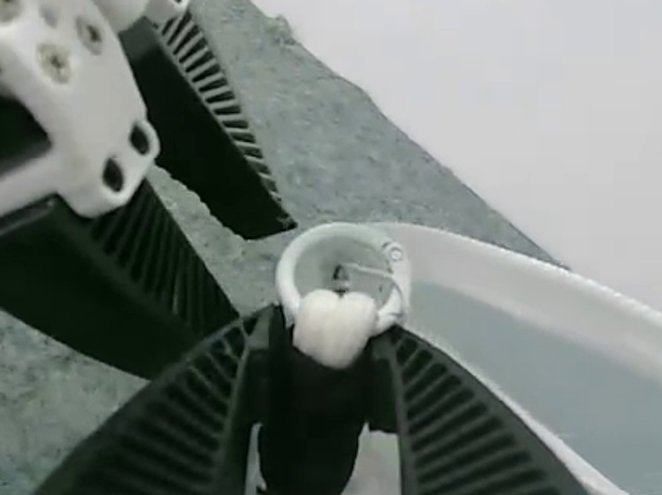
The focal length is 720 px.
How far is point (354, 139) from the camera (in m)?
0.540
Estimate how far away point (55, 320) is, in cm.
11.4
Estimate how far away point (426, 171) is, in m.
0.551
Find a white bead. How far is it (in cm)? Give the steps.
Location: (328, 329)
Endpoints: (307, 353), (362, 292)
Span in the image = sqrt((362 - 307)^2 + (353 - 292)^2) = 82 px
Actual span: about 1.4 cm
Depth = focal length * actual span / span in the image = 720 * 1.4 / 82 = 12.3 cm
